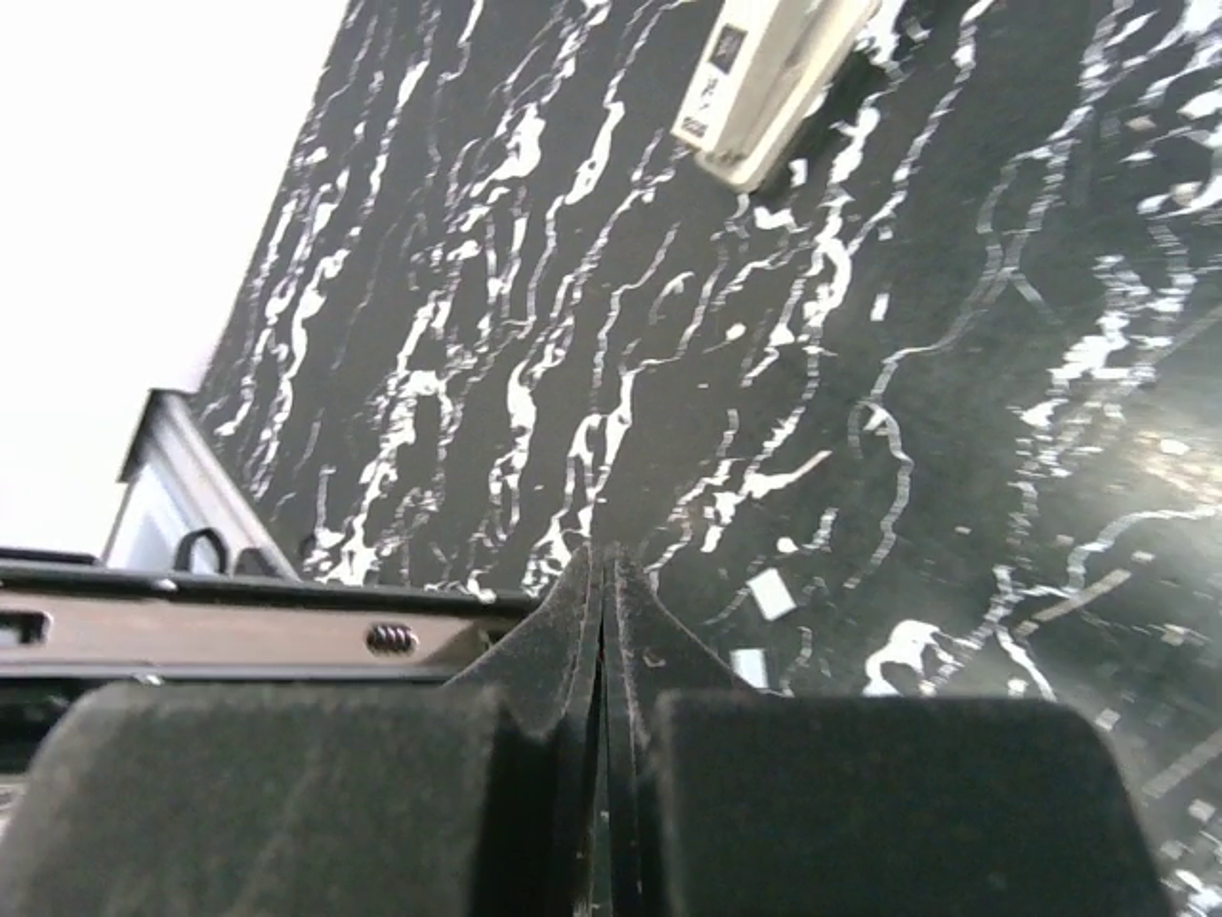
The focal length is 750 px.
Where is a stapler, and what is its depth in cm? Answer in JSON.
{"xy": [774, 52], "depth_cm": 27.6}
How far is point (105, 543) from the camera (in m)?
0.683
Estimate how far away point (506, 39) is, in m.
0.417
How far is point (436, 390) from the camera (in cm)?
42.3
